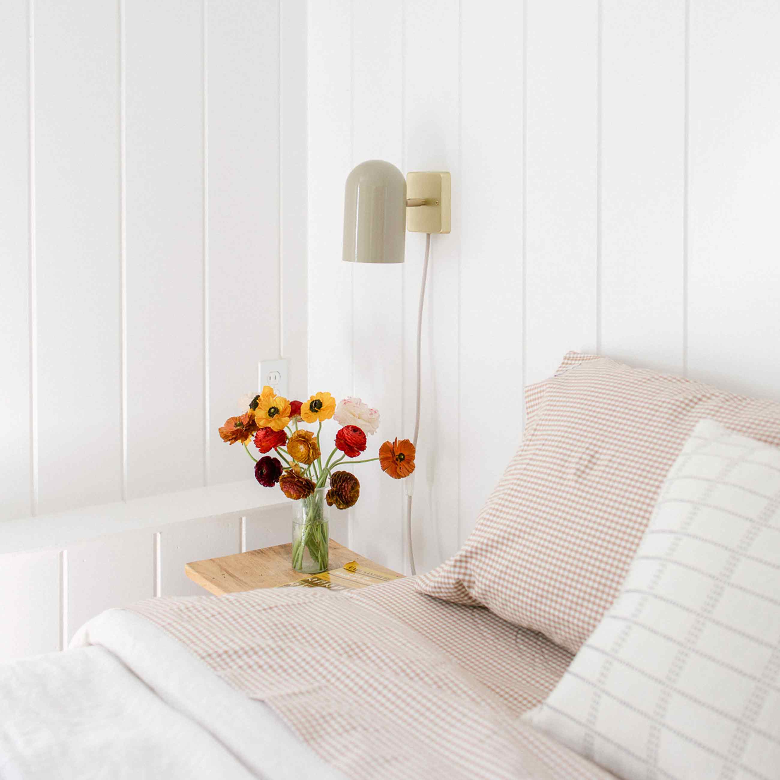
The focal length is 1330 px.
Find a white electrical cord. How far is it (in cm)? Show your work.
Pixel: (417, 406)
Edge pixels: (412, 572), (427, 233)
Apparent span = sqrt((427 - 412)^2 + (572 - 233)^2) = 339 px
True span: about 64.5 cm
Distance from the camera = focal length * true span / apparent span = 1330 * 64.5 / 339 = 253.1 cm
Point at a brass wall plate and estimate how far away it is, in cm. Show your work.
Pixel: (433, 199)
Edge pixels: (428, 171), (430, 232)
Apparent span = sqrt((430 - 428)^2 + (232 - 171)^2) = 61 px
True span: about 11.1 cm
Distance from the camera = focal length * true span / apparent span = 1330 * 11.1 / 61 = 242.0 cm
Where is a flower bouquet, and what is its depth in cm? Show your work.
Pixel: (308, 463)
Edge pixels: (264, 387), (344, 508)
Apparent span = sqrt((344 - 264)^2 + (508 - 387)^2) = 145 px
True span: about 26.2 cm
Distance from the camera = focal length * true span / apparent span = 1330 * 26.2 / 145 = 240.3 cm
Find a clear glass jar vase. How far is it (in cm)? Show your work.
Pixel: (310, 533)
Edge pixels: (308, 573), (316, 488)
Apparent span = sqrt((316 - 308)^2 + (573 - 488)^2) = 85 px
True span: about 15.5 cm
Distance from the camera = focal length * true span / apparent span = 1330 * 15.5 / 85 = 242.5 cm
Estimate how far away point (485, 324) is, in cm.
234.2
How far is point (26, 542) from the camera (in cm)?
234.0
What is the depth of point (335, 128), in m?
2.689
